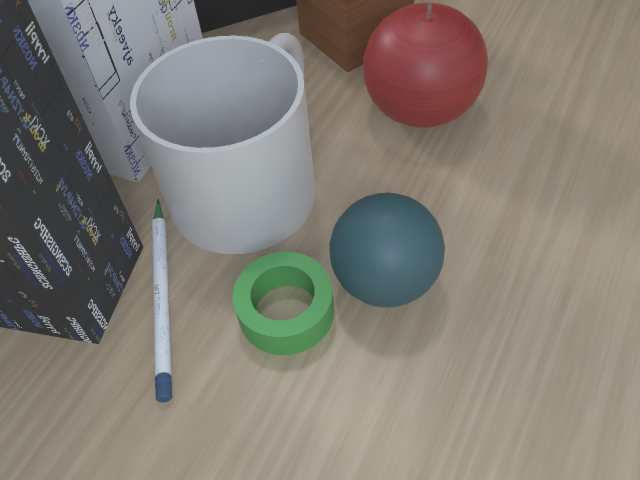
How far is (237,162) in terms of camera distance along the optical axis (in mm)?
309

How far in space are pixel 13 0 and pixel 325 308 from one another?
184 mm

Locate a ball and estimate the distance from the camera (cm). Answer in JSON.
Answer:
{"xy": [387, 250], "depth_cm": 29.7}

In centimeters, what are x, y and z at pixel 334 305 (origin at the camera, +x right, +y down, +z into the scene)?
(0.8, 3.4, 34.1)

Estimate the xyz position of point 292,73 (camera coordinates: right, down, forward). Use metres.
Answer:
(-0.014, -0.086, 0.340)

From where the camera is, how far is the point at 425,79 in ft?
1.20

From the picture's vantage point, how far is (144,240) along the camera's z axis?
375 mm

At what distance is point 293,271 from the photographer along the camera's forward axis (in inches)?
13.31

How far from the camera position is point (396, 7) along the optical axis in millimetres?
439

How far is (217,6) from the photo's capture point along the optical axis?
47.8cm

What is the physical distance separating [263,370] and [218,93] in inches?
6.38

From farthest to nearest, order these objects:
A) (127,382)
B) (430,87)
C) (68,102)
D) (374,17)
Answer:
(374,17)
(430,87)
(127,382)
(68,102)

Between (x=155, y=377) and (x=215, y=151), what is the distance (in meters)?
0.11

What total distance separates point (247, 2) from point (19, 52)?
0.879ft

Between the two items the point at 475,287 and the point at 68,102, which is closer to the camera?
the point at 68,102

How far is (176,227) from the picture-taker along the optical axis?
14.86 inches

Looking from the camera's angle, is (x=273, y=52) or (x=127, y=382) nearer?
(x=127, y=382)

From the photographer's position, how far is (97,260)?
1.059 feet
